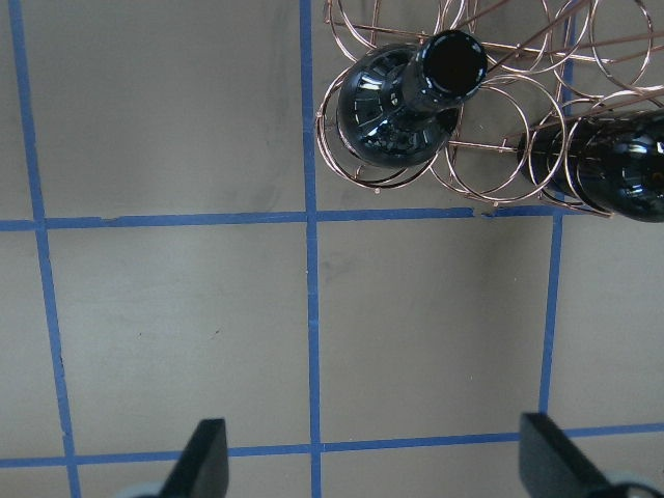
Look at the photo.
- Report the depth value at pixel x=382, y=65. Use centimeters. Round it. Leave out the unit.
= 27
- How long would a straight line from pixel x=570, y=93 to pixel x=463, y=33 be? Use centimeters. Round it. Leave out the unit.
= 31
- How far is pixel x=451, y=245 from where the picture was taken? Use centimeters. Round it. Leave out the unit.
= 46
